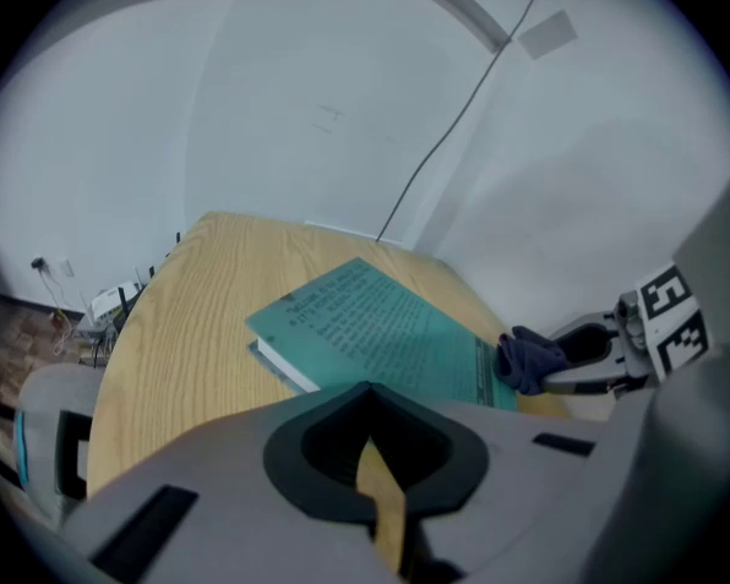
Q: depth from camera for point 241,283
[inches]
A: About 7.0 in.
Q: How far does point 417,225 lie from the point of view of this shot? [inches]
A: The camera is 22.9 in from point 417,225.
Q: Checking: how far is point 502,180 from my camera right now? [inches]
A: Roughly 15.5 in from the viewpoint.
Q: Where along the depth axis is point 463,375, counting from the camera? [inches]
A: Point 463,375 sits about 5.9 in away.
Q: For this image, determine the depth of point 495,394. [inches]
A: I'd estimate 5.7 in.
